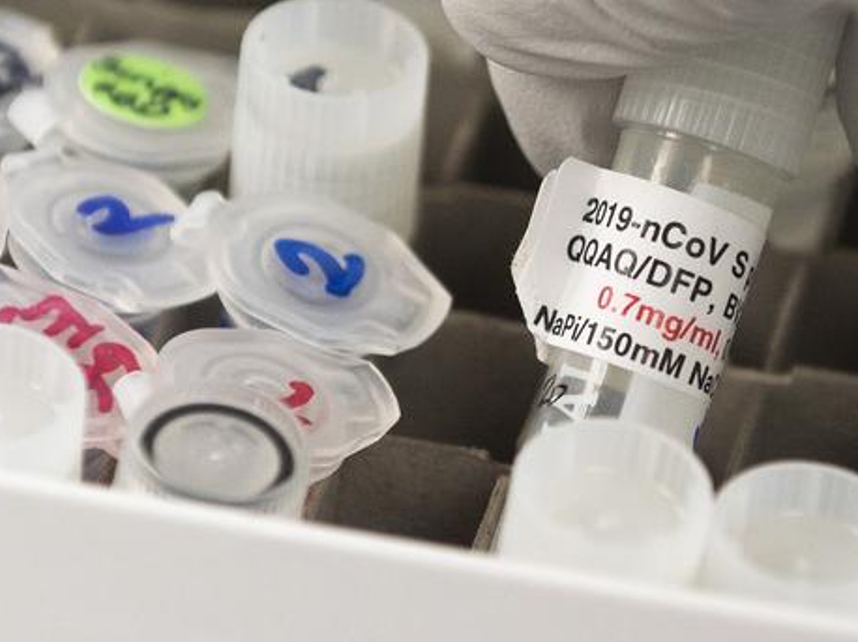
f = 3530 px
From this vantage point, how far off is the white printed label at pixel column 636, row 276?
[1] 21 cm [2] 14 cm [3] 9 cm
[1] 21 cm
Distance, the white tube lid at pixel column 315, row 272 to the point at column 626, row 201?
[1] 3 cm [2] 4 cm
[1] 3 cm
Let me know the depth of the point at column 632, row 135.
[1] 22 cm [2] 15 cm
[1] 22 cm
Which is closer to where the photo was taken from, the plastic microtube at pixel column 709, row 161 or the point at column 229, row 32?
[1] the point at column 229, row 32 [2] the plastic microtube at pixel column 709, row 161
[2] the plastic microtube at pixel column 709, row 161
